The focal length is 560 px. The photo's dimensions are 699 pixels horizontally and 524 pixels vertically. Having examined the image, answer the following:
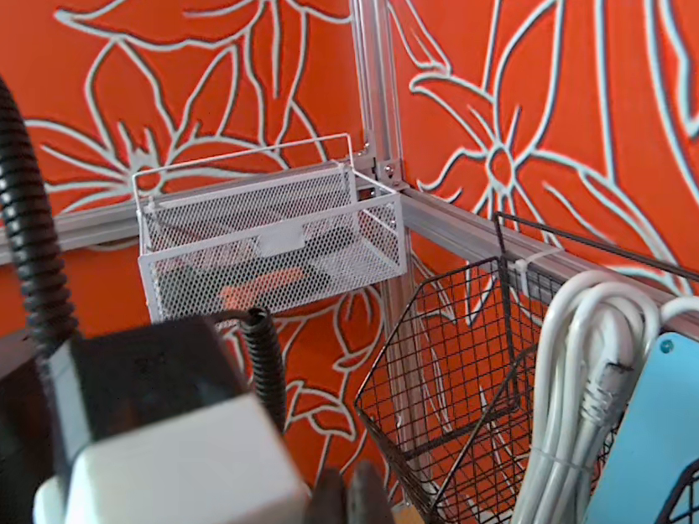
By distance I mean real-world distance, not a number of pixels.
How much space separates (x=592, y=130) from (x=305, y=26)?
0.38m

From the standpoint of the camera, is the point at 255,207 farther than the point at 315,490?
Yes

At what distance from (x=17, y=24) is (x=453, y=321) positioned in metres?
0.54

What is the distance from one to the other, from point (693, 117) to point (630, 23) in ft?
0.22

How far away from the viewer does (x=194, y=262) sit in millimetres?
512

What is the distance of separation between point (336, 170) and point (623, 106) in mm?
376

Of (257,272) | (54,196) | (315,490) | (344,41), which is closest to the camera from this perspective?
(315,490)

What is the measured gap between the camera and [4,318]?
2.025 ft

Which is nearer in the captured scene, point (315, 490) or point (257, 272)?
point (315, 490)

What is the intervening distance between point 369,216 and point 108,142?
29.3 centimetres

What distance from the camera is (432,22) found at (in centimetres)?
54.0

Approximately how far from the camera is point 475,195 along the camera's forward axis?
21.48 inches

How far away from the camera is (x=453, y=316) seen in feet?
2.14

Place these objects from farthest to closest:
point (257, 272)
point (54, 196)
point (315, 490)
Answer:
point (54, 196) > point (257, 272) > point (315, 490)

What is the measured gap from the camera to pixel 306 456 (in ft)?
2.61

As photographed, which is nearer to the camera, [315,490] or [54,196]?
[315,490]

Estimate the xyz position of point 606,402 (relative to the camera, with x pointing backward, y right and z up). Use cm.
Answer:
(-30.4, 13.3, -6.6)

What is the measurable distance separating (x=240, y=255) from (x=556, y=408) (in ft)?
1.02

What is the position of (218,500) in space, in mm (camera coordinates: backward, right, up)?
(-85, -19, -31)

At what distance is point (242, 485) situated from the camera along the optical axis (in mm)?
87

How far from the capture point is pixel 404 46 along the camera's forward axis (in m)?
0.61

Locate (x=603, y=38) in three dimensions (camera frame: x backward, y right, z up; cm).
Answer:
(-34.8, 16.4, 13.5)

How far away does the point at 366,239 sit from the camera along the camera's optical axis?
1.871 ft
